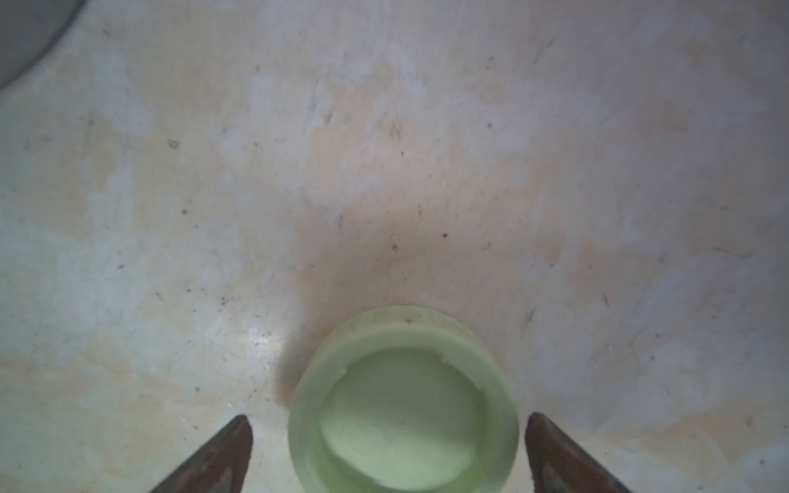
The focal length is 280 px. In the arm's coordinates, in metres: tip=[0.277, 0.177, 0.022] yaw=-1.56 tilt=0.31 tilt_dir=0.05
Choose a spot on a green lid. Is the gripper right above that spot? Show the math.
Green lid: at (404, 402)
Where the gripper would land: (392, 406)
Offset right in the picture ~ 0.004 m
Offset up in the picture ~ 0.002 m
Picture right, in the arm's axes = (cos(yaw), sin(yaw)) = (cos(-1.56), sin(-1.56)) = (0.011, -1.000)
Picture up, in the arm's axes = (-sin(yaw), cos(yaw)) = (1.000, 0.011)
Move = offset right * picture right + offset up * picture up = 0.004 * (0.011, -1.000) + 0.002 * (1.000, 0.011) = (0.002, -0.004) m
Goal = tip + move = (0.277, 0.177) + (0.002, -0.004) = (0.279, 0.173) m
Length of the move = sqrt(0.002**2 + (-0.004)**2) = 0.004 m
Lined up (within 0.02 m)? 0.004 < 0.02, so yes
